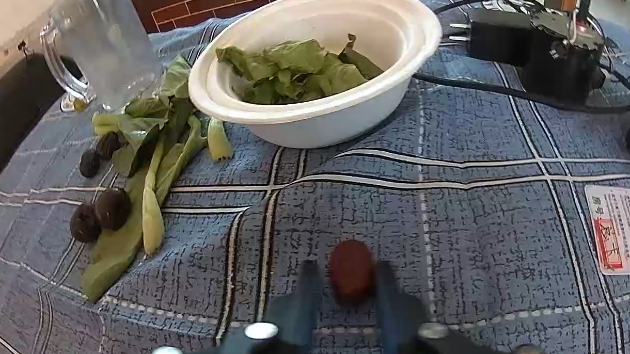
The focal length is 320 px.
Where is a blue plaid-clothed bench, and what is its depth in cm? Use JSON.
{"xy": [479, 200], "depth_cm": 14.2}
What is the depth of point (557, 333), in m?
0.10
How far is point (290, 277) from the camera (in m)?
0.13
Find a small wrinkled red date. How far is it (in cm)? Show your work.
Pixel: (350, 271)
Edge pixels: (350, 305), (351, 239)
Span in pixels = √((351 - 350)² + (305 - 239)²) = 66 px
True span ≈ 2.6 cm
Distance = focal length × true span / span in pixels = 320 × 2.6 / 66 = 12.6 cm
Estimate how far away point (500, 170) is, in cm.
15.1
